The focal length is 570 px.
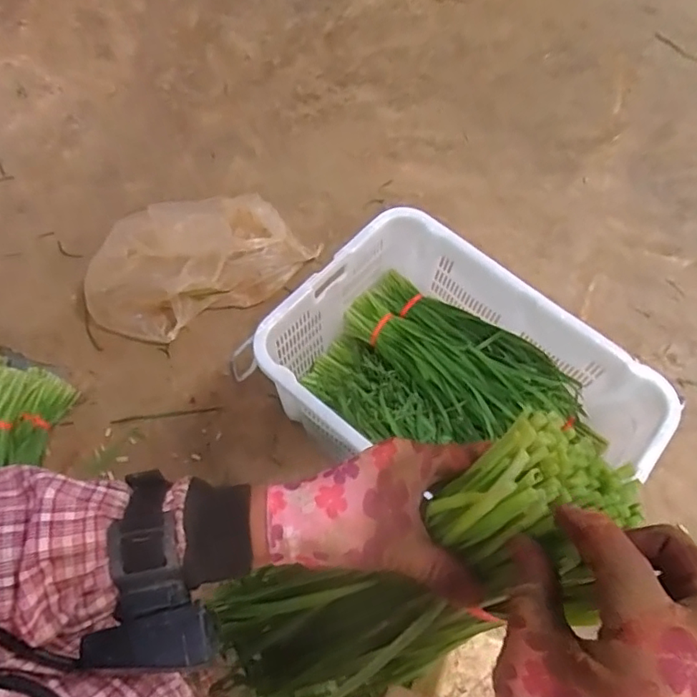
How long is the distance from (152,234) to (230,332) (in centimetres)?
31.0

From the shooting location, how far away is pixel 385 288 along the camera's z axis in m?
1.31

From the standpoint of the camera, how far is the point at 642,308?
152.9 centimetres

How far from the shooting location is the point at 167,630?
0.31 m

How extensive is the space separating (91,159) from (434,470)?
1.68 meters

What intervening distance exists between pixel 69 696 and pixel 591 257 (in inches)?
62.70

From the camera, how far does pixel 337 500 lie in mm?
321

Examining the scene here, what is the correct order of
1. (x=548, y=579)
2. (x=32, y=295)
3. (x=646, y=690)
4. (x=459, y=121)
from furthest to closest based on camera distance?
(x=459, y=121), (x=32, y=295), (x=548, y=579), (x=646, y=690)

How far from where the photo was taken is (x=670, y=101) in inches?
74.59

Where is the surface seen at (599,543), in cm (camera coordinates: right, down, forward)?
(10.6, 8.2, 23.9)

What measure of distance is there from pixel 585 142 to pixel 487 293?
37.24 inches

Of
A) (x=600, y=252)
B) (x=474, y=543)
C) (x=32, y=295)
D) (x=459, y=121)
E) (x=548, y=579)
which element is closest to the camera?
(x=548, y=579)

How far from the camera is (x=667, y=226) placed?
1.66 meters

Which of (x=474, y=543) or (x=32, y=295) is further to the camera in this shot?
(x=32, y=295)

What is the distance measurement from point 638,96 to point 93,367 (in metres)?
1.89

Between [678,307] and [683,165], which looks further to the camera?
[683,165]

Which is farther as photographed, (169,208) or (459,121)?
(459,121)

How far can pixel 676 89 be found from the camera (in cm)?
192.5

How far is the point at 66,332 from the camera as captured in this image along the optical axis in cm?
138.9

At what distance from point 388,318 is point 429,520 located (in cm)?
93.2

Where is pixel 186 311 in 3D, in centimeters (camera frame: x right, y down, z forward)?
(-39.9, -9.1, 139.4)

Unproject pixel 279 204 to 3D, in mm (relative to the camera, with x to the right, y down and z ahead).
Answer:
(-198, -414, 1626)

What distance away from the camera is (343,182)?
166.0 centimetres
